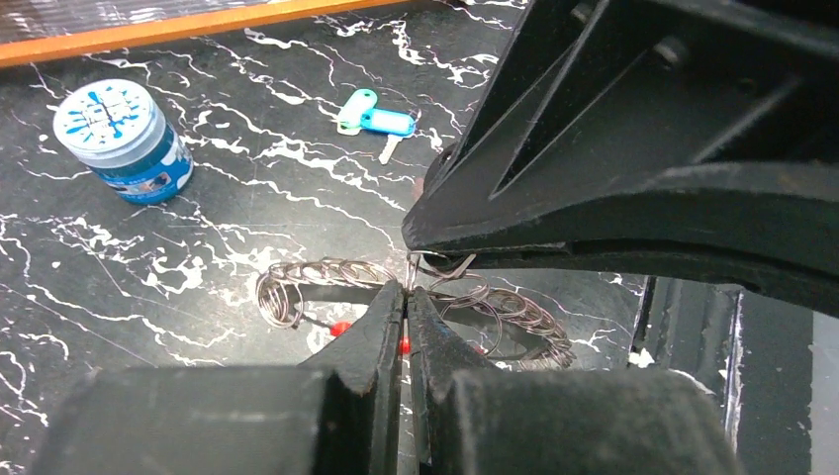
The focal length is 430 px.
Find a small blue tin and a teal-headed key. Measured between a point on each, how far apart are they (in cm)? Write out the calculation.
Small blue tin: at (112, 128), depth ≈ 28.4 cm
Teal-headed key: at (362, 101), depth ≈ 38.7 cm
Gap in the image plane ≈ 16.4 cm
Depth gap = 38.7 − 28.4 = 10.3 cm
Total distance = √(gap in the image plane² + depth gap²) = √(16.4² + 10.3²) = 19.4 cm
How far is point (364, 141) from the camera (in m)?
0.374
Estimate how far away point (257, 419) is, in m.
0.031
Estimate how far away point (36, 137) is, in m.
0.360
